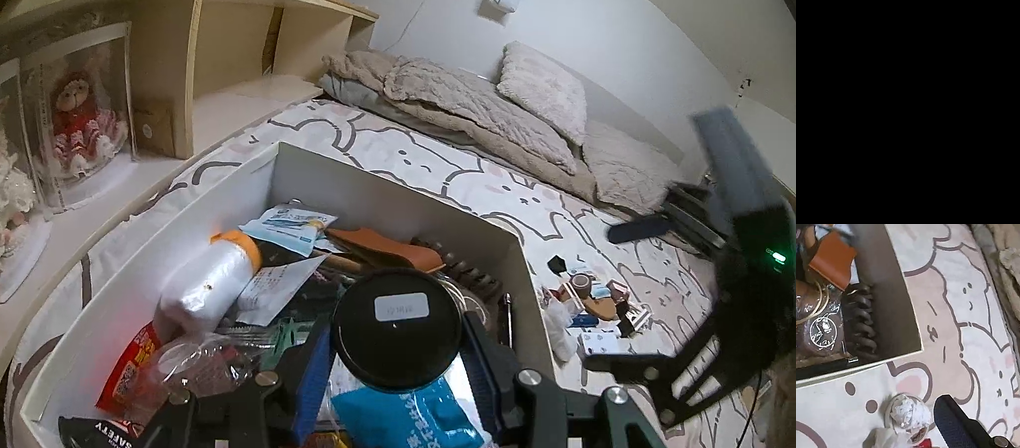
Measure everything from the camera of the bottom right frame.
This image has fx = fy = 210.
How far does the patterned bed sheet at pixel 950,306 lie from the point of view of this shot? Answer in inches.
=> 19.8
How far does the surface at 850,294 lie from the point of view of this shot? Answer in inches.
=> 8.4
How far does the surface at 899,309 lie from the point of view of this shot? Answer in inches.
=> 9.3
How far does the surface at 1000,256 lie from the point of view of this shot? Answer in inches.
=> 27.5
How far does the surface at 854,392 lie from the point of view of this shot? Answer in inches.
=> 11.2
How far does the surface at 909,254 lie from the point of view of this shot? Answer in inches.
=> 17.6
